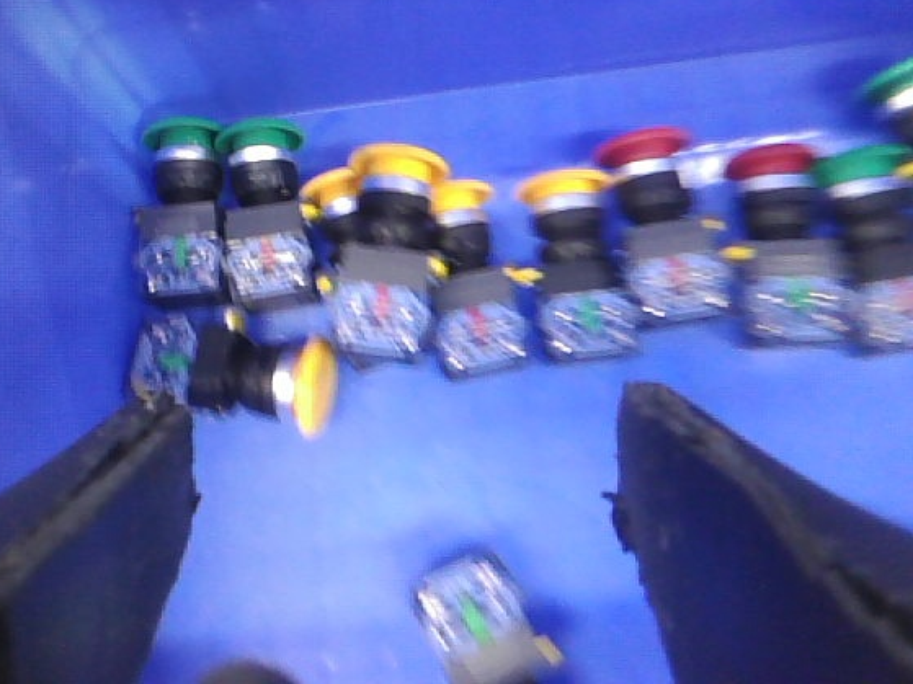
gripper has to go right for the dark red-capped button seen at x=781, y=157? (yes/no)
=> Yes.
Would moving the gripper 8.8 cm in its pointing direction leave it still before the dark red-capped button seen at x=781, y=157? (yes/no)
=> Yes.
